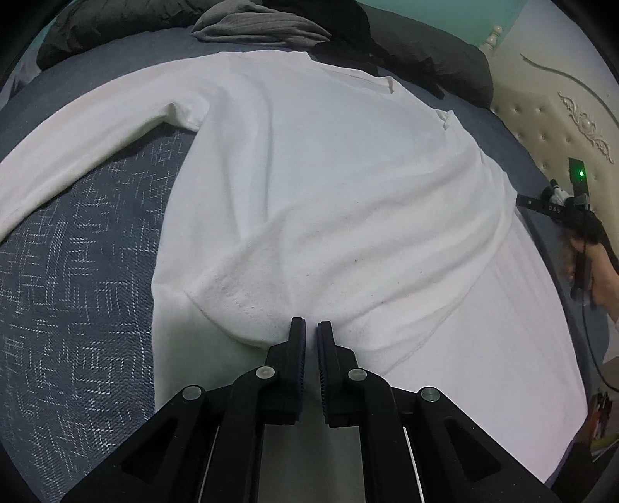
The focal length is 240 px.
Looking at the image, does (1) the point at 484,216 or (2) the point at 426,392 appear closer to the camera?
(2) the point at 426,392

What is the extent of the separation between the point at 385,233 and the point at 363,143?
102 millimetres

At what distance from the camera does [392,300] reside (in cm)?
13.5

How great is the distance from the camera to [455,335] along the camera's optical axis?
139mm

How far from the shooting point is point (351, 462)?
9.1cm

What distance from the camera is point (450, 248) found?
6.58 inches

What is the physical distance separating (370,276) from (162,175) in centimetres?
14.3

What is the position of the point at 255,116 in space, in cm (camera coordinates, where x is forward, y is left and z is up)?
(17.4, 4.7, 12.8)

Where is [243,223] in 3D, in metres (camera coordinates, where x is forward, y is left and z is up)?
(0.130, 0.037, 0.024)

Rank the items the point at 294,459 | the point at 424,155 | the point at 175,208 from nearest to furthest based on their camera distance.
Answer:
the point at 294,459
the point at 175,208
the point at 424,155

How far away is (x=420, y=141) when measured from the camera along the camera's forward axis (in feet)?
0.767

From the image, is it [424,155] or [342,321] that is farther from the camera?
[424,155]

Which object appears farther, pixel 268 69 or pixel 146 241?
pixel 268 69

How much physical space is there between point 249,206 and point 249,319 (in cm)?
6.7

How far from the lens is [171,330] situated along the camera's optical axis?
0.093 metres

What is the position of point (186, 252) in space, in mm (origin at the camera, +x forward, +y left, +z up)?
(110, 63, 7)

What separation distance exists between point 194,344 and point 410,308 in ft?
0.402

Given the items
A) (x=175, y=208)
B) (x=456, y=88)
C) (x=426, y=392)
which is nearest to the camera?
(x=426, y=392)

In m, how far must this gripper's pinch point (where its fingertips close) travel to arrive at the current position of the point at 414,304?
0.067

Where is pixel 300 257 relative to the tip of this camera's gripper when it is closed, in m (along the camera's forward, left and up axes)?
(0.000, 0.005, 0.039)

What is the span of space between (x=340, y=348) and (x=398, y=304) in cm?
5.7

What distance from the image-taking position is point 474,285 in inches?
6.34

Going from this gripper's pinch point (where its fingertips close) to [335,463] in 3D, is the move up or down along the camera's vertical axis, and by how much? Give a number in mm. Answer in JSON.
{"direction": "down", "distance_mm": 66}

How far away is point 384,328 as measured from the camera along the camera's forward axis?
4.99 inches

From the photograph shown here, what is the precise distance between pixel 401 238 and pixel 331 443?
135 mm

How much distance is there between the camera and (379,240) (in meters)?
0.151

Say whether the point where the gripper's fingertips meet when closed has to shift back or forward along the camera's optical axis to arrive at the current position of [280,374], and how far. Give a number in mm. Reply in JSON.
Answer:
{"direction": "back", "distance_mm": 52}
